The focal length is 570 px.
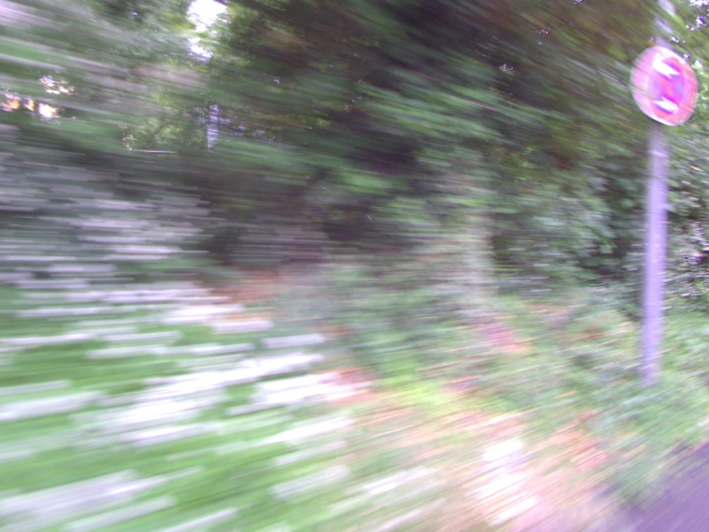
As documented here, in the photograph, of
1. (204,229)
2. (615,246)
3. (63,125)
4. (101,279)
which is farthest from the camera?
(615,246)

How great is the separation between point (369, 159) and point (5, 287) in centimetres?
300

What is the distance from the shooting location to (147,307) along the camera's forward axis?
12.8 feet

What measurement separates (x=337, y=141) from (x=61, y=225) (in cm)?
214

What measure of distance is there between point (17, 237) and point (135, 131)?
4.87 ft

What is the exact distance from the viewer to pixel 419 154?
441 centimetres

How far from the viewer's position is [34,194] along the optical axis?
3.54m

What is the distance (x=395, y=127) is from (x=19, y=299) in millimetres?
2776

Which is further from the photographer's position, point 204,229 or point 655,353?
point 655,353

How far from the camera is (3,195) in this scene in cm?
323

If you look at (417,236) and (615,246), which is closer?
(417,236)

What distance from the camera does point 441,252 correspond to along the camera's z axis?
4.66m

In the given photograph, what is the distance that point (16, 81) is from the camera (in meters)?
2.84

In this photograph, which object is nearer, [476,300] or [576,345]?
[476,300]

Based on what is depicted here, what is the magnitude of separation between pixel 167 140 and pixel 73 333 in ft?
5.53

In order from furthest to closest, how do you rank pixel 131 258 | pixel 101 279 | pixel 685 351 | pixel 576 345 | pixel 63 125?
pixel 685 351 → pixel 576 345 → pixel 101 279 → pixel 131 258 → pixel 63 125

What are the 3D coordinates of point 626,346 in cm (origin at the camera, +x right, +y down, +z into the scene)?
(302, 87, 655)

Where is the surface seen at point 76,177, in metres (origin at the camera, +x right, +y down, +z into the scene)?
(-1.87, -0.57, 3.67)

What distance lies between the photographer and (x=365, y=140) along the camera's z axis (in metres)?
4.79

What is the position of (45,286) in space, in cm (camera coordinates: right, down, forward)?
(-210, 14, 370)

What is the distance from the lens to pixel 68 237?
11.9ft

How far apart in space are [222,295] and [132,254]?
3.89 feet

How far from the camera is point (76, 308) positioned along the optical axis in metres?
2.99
